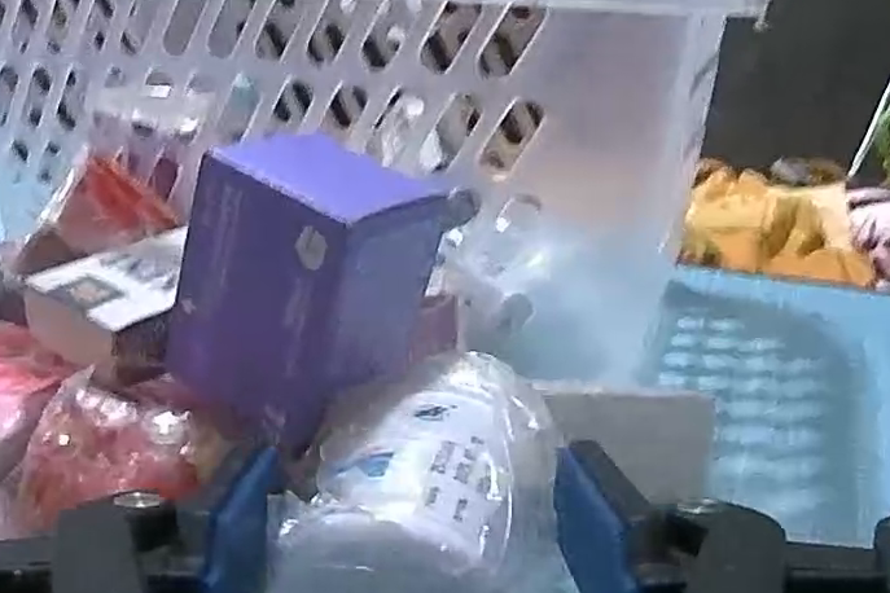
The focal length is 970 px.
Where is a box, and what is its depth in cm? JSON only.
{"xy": [310, 247], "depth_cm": 17.9}
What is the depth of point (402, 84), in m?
0.25
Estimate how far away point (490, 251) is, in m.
0.26
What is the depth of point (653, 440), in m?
0.22
